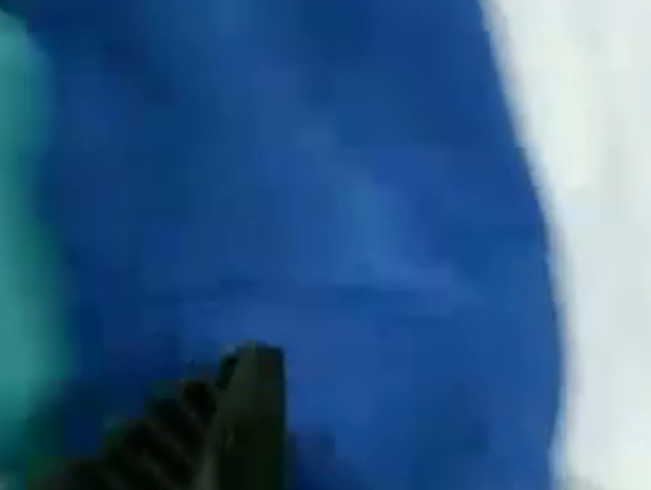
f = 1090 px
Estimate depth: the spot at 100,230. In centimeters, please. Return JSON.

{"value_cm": 17.9}

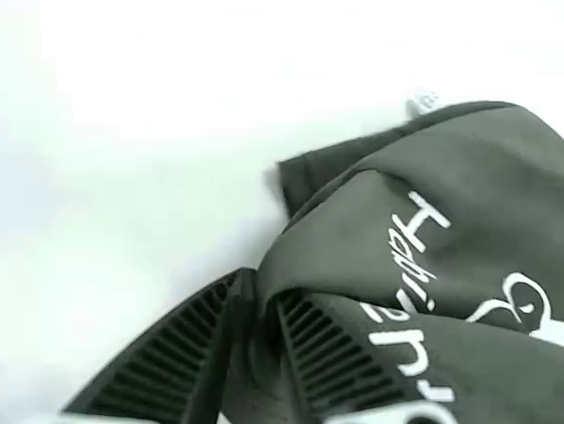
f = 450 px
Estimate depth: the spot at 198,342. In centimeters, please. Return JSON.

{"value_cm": 10.1}

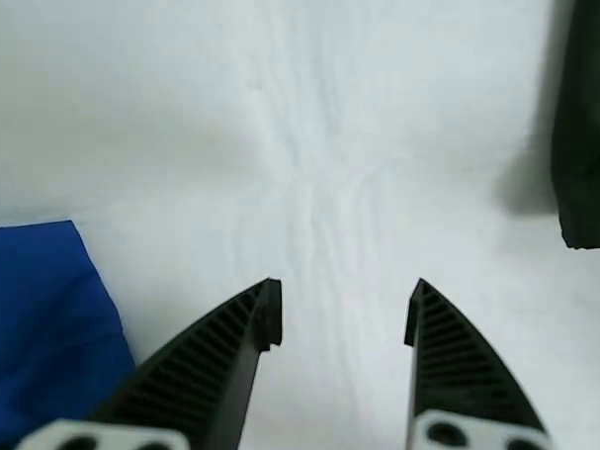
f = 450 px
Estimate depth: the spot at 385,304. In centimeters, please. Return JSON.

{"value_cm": 21.3}

